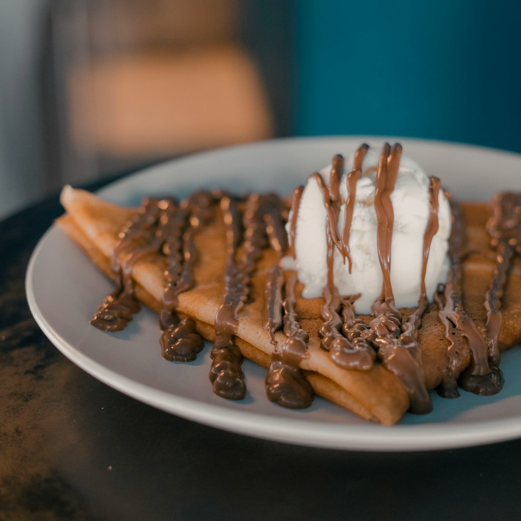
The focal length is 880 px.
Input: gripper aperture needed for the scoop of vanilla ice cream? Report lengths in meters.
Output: 0.060
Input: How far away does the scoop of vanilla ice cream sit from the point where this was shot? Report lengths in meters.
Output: 0.340
